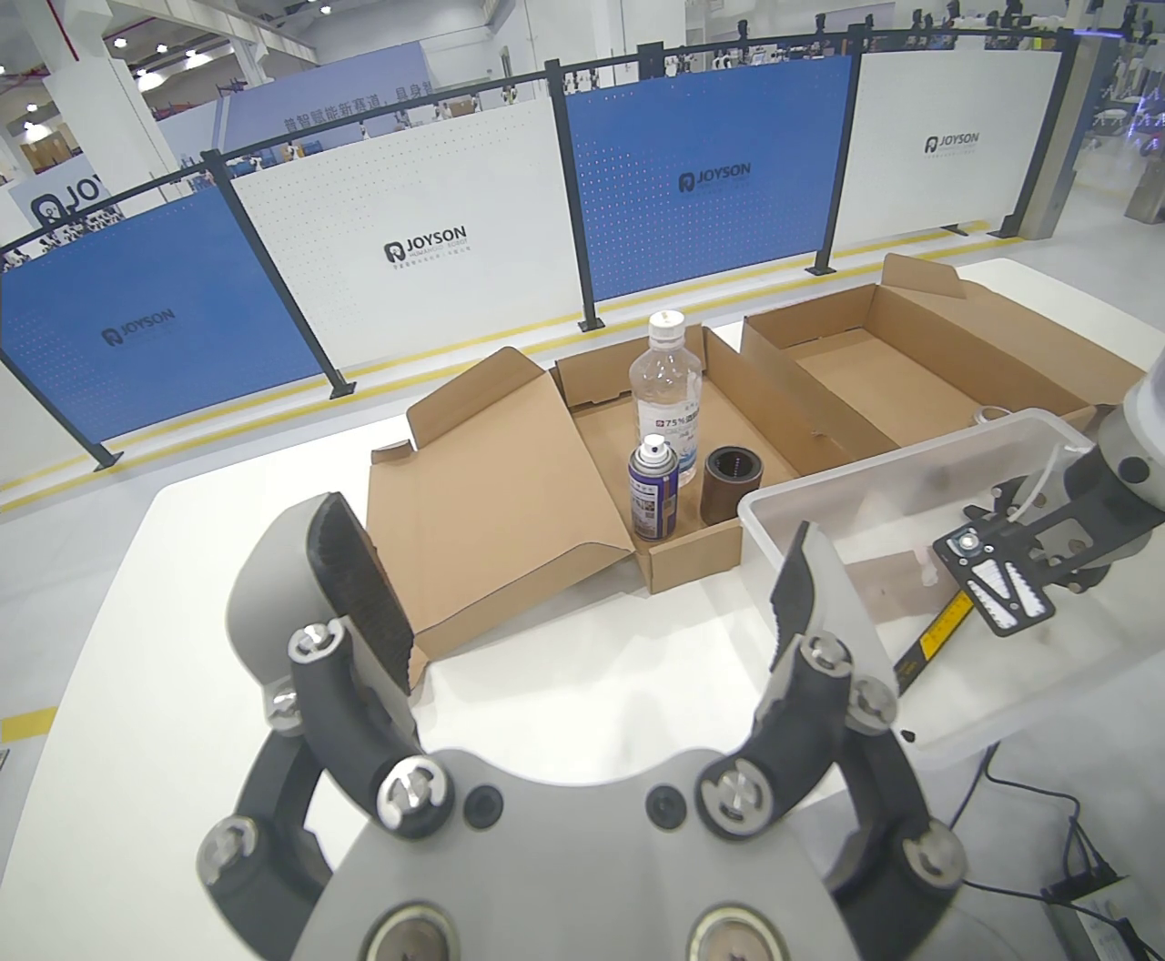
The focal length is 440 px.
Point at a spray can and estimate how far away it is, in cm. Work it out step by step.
Location: (653, 465)
Edges: (630, 487), (678, 487)
Span in pixels = 678 - 630 = 48 px
True span ≈ 4.2 cm
Depth = focal length · true span / span in pixels = 440 · 4.2 / 48 = 38.5 cm
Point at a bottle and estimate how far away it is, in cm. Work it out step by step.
Location: (665, 375)
Edges: (633, 398), (699, 398)
Span in pixels = 699 - 633 = 66 px
True span ≈ 6.0 cm
Depth = focal length · true span / span in pixels = 440 · 6.0 / 66 = 40.0 cm
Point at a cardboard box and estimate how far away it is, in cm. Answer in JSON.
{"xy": [896, 361], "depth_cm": 57.0}
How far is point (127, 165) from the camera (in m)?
2.01
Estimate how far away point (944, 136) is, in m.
2.17
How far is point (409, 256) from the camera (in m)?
2.16
